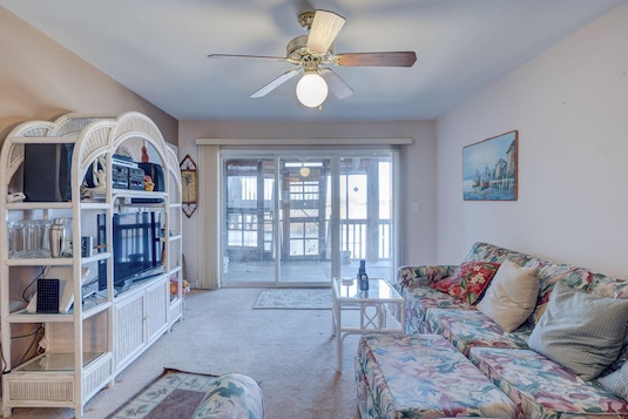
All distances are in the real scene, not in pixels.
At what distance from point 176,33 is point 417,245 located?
151 inches

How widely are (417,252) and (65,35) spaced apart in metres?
4.39

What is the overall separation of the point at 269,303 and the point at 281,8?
308 centimetres

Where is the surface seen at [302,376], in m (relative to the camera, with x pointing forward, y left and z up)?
(2.29, 0.09, -1.21)

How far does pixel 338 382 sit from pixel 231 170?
3.35 m

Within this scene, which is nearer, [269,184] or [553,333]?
[553,333]

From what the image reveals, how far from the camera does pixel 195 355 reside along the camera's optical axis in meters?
2.57

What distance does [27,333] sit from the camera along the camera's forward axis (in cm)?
199

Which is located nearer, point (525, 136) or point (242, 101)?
point (525, 136)

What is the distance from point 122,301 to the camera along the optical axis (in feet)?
7.25

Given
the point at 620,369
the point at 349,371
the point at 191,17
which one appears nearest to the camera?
the point at 620,369

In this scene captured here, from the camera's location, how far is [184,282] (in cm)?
407

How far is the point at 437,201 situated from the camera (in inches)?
179

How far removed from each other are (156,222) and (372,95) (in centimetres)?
252

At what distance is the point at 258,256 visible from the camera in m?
4.72

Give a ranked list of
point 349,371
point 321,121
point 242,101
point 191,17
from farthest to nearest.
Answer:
point 321,121 → point 242,101 → point 349,371 → point 191,17

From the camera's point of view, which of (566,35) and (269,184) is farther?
(269,184)

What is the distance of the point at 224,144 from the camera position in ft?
14.6

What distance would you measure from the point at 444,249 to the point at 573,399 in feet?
10.2

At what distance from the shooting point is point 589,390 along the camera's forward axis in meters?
1.40

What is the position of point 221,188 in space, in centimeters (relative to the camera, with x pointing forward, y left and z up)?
(462, 136, 30)

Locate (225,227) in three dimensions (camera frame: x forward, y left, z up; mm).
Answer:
(4719, 1318, -266)

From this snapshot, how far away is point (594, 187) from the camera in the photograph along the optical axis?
6.88ft
